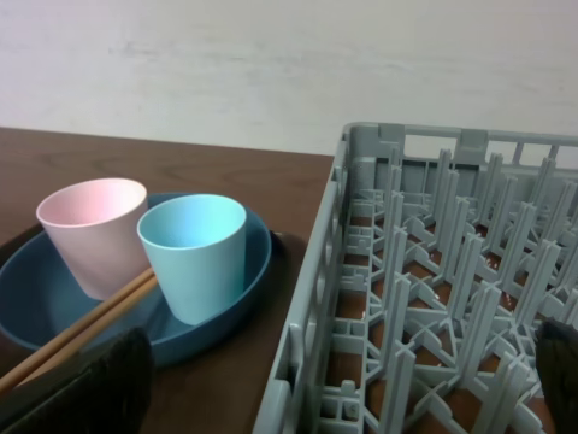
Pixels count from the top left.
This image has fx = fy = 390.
After releasing the pink cup @ (94, 235), which way in the camera image should the wrist move to get to the light-blue cup @ (193, 227), right or left?
Right.
From the camera's view, is it false that the pink cup @ (94, 235) is to the left of the gripper?
No.
Scanning this image right to left, as in Arabic, would you reach the dark-blue plate @ (39, 300) after or before the centre?
After.
Would cropping away the left half of the photo leave the light-blue cup @ (193, 227) in it?
No.
With col = 1 - int(2 * x / width), which index would the dark-blue plate @ (39, 300) get, column 1 or column 0?
Column 1.
